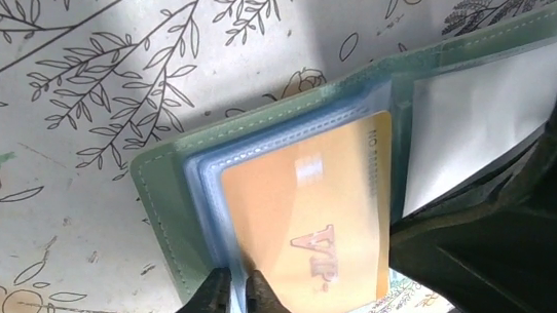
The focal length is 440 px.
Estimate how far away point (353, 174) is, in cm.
14.2
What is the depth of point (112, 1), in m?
0.101
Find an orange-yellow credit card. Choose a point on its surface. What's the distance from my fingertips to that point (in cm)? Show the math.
Where the fingertips would meet: pixel (236, 278), depth ~ 14.9 cm
Orange-yellow credit card: pixel (305, 192), depth ~ 14.0 cm
Forward = object depth - fingertip depth = 14.0 - 14.9 = -0.9 cm
Right of the fingertips ~ 2.2 cm
Down from the fingertips ~ -2.8 cm
Total distance = sqrt(forward**2 + right**2 + down**2) = sqrt((-0.9)**2 + 2.2**2 + (-2.8)**2) = 3.7 cm
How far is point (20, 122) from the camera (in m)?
0.107
